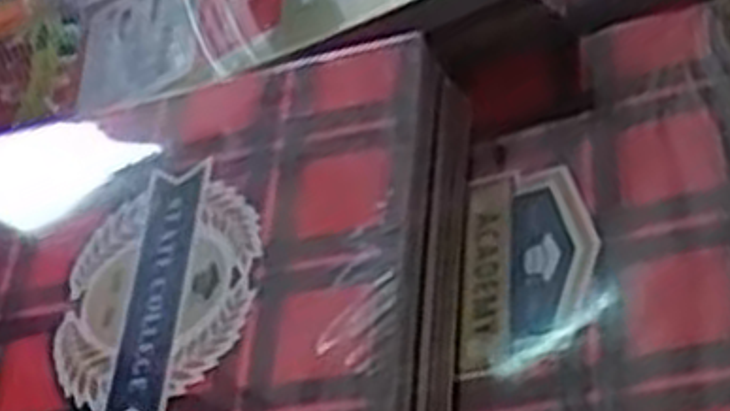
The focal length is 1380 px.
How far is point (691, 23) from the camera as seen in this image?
16.88 inches

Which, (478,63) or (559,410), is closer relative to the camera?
(559,410)

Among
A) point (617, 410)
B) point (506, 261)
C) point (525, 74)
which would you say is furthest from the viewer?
point (525, 74)

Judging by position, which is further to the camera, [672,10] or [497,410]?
[672,10]

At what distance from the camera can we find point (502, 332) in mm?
401

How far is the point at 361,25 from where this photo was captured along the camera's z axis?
45.2cm

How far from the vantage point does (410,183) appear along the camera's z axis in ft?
1.343

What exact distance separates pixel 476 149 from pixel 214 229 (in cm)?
8.9

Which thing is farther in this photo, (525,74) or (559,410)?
(525,74)

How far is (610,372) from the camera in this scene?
1.224ft

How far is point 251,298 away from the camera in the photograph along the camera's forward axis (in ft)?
1.325

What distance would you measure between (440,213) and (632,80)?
0.071 m

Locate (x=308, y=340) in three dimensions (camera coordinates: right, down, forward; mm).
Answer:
(-16, 37, 383)

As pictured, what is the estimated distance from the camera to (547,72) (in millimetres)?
449

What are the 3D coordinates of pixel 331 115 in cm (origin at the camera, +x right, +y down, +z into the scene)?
(-1.1, -2.8, 43.2)

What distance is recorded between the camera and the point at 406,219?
0.399 metres

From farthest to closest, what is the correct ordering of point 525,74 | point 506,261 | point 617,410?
point 525,74 → point 506,261 → point 617,410

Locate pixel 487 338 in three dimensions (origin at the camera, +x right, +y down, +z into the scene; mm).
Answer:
(35, 38, 402)

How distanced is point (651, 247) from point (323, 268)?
0.091 m

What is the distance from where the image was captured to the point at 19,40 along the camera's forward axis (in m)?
0.629

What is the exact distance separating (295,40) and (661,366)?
17.6 cm

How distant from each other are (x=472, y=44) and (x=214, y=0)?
0.367ft

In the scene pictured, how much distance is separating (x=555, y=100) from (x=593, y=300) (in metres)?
0.082
